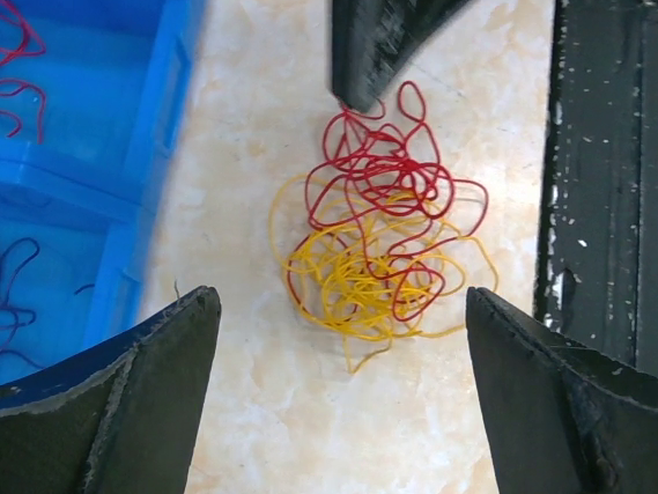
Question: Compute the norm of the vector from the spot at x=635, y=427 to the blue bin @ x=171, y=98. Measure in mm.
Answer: 326

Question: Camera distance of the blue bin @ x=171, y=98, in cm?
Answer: 32.9

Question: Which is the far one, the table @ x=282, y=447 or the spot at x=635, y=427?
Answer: table @ x=282, y=447

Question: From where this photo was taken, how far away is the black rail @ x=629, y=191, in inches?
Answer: 13.8

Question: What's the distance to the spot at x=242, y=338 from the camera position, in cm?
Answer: 33.7

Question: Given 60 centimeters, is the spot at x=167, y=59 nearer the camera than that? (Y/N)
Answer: Y.

